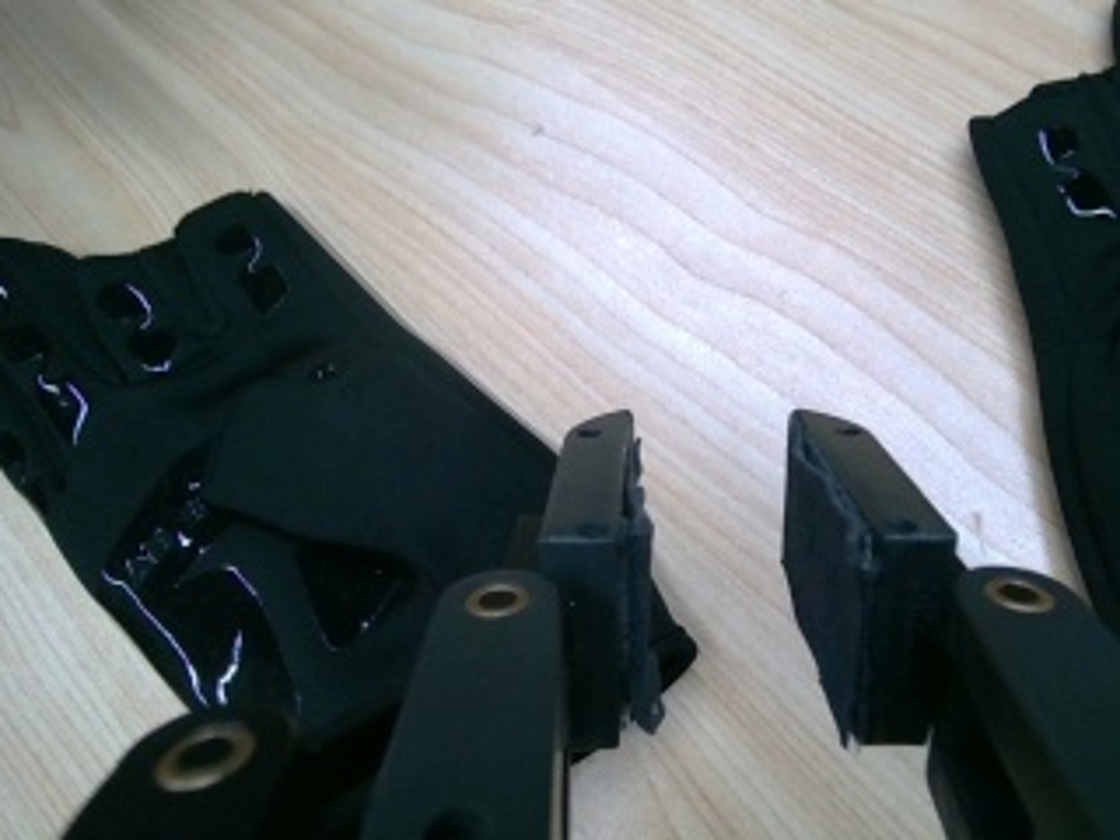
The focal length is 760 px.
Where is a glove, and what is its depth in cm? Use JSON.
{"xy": [274, 474], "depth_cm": 17.8}
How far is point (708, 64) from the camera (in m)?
0.236
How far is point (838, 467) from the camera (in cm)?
8.9
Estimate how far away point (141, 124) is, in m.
0.240
